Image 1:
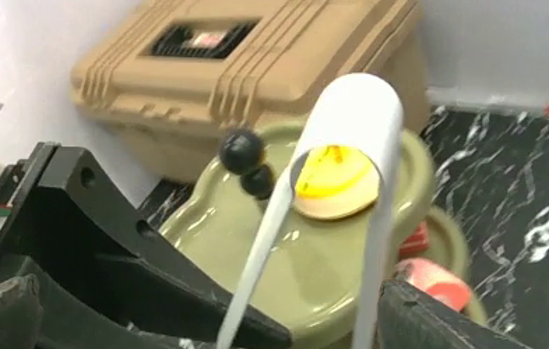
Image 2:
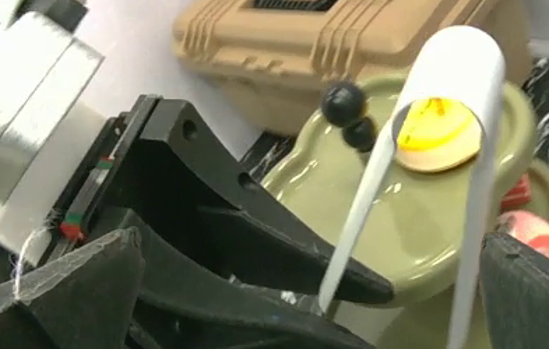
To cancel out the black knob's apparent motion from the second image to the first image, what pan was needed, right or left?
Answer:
Left
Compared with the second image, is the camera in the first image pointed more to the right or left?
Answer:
Right
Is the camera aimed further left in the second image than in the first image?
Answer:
Yes
